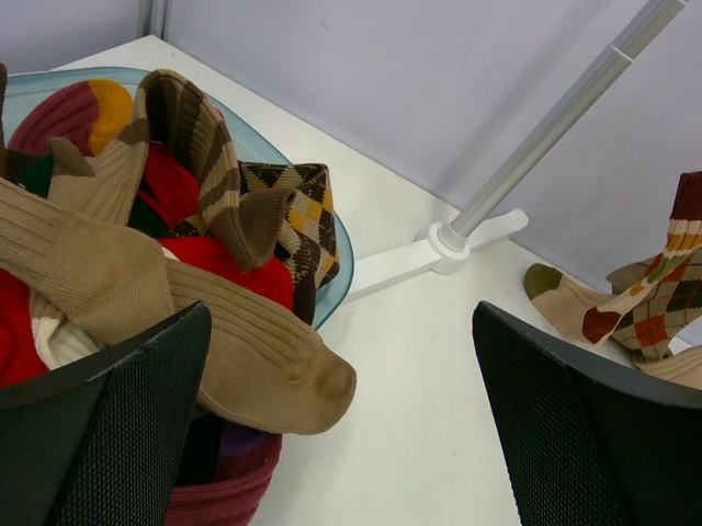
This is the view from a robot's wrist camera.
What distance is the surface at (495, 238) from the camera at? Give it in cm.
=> roughly 54.4 cm
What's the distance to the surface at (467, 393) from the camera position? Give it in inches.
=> roughly 15.1 in
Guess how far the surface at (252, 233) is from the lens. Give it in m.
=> roughly 0.207 m
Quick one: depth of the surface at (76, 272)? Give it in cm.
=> roughly 16.1 cm
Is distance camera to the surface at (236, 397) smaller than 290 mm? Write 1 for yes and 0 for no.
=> 1
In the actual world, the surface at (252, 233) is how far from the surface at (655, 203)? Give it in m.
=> roughly 0.550 m
